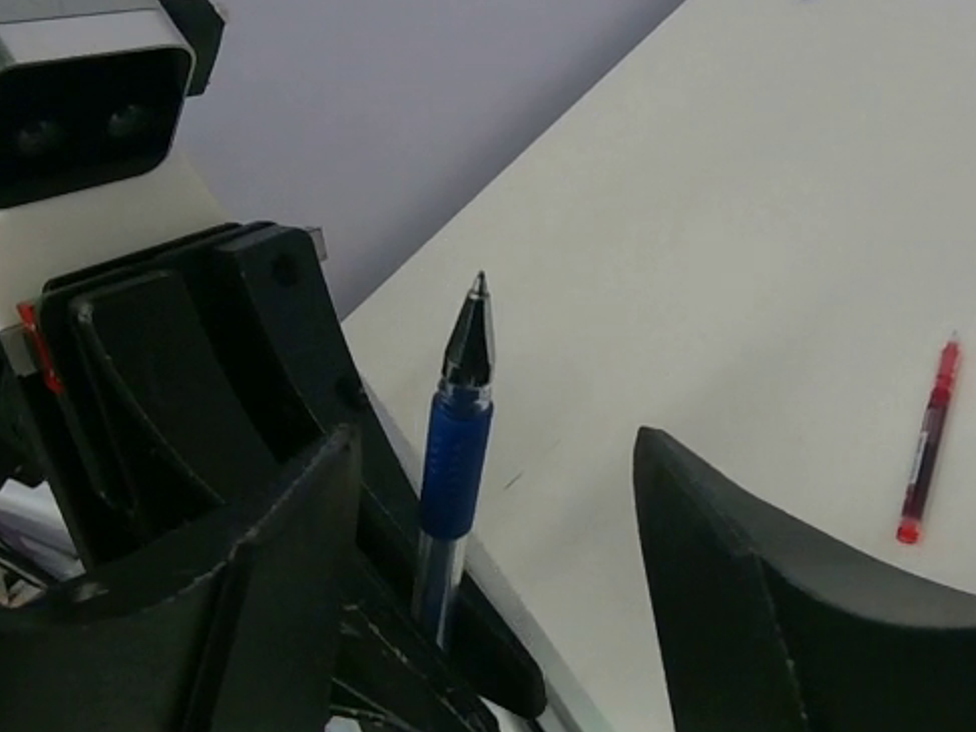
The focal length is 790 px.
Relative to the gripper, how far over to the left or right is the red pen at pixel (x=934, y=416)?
22.4 cm right

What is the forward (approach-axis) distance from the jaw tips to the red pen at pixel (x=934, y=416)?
14.9 cm

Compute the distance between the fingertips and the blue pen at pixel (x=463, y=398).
2.9 cm

